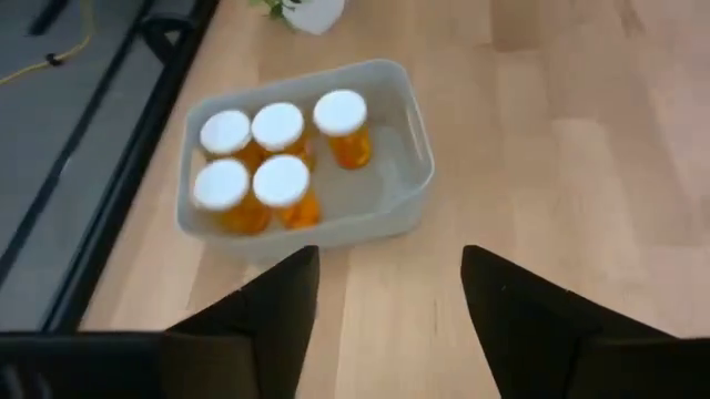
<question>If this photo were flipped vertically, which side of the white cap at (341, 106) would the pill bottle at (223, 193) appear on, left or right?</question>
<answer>left</answer>
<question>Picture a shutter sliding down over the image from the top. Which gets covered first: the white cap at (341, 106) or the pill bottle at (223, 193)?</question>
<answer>the white cap</answer>
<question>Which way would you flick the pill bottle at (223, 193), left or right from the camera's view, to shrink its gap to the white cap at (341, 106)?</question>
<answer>right</answer>
